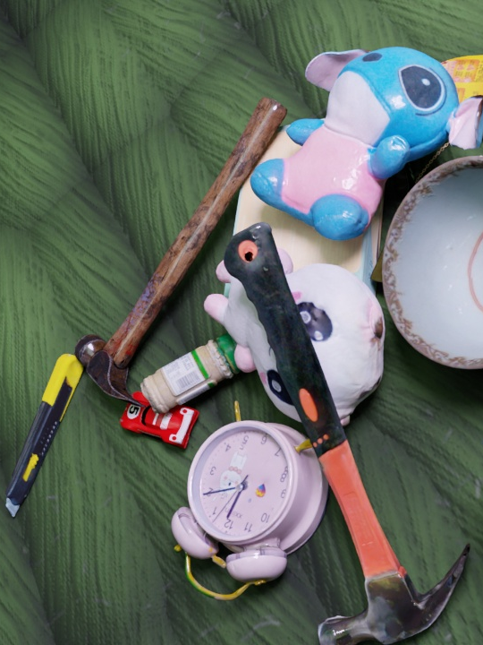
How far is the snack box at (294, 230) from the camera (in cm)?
79.3
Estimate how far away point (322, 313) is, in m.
0.655
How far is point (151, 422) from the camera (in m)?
0.780
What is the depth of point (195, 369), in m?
0.745
